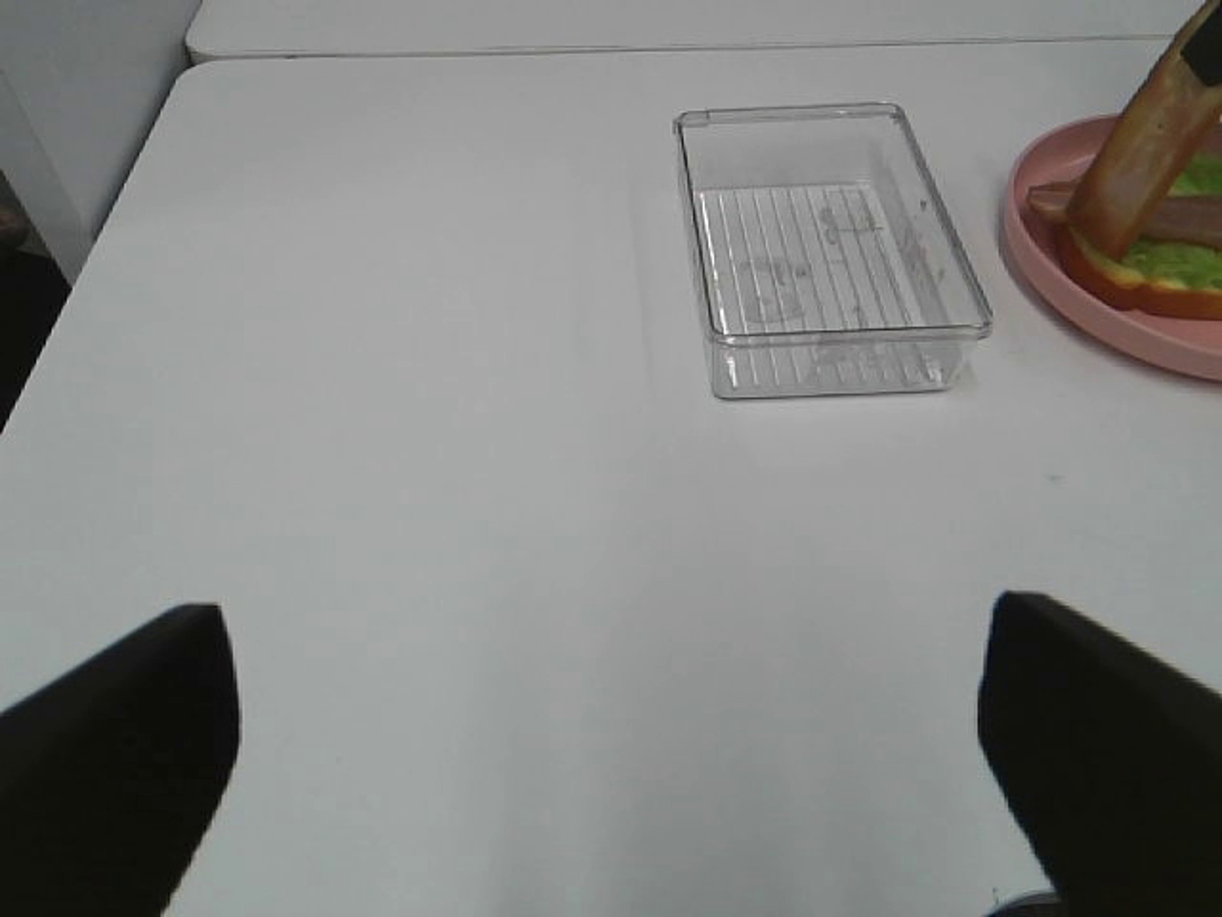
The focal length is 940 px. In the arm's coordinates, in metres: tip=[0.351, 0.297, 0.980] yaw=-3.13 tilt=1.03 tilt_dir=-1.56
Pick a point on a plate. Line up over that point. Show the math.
Plate: pixel (1180, 344)
Where the gripper would land: below the picture
Offset right in the picture ≈ 0.282 m
Offset up in the picture ≈ 0.262 m
Picture right, in the arm's axes = (cos(yaw), sin(yaw)) = (cos(-3.13), sin(-3.13)) = (-1.000, -0.012)
Picture up, in the arm's axes = (-sin(yaw), cos(yaw)) = (0.012, -1.000)
Move = offset right × picture right + offset up × picture up = 0.282 × (-1.000, -0.012) + 0.262 × (0.012, -1.000) = (-0.279, -0.265) m
Target = tip + move = (0.351, 0.297) + (-0.279, -0.265) = (0.072, 0.032) m
Length of the move = √((-0.279)² + (-0.265)²) = 0.385 m
Lined up already (within 0.02 m)? 0.385 ≥ 0.02, so no
